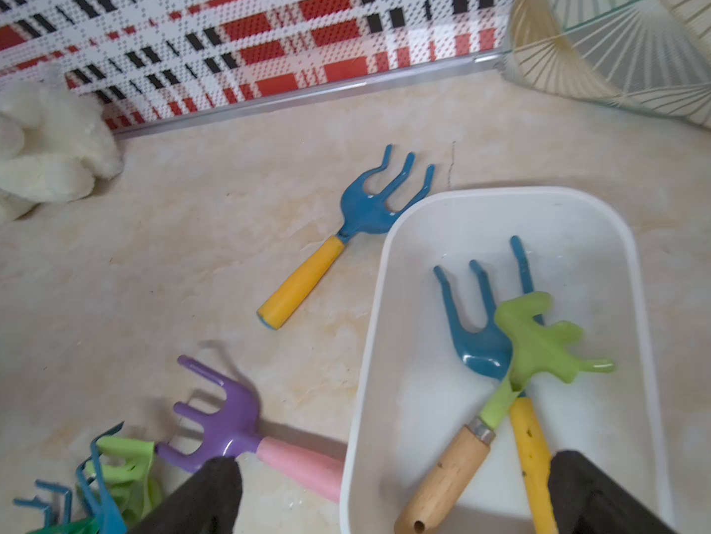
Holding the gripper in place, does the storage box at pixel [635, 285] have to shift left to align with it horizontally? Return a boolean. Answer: True
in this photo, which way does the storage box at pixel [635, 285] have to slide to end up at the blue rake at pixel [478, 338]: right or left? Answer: Left.
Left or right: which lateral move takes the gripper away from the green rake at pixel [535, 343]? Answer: Left.
